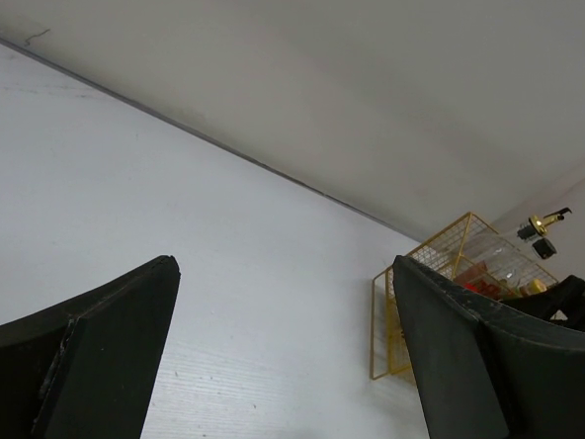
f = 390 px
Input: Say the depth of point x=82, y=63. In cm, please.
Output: That's 60.7 cm.
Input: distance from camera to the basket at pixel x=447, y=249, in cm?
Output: It's roughly 68.6 cm from the lens.
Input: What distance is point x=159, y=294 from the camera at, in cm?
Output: The depth is 12.8 cm.
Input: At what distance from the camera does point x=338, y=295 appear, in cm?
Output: Roughly 68.1 cm.
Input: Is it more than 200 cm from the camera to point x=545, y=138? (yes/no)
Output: no
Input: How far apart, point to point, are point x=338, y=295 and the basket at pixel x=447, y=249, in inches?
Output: 8.3 in
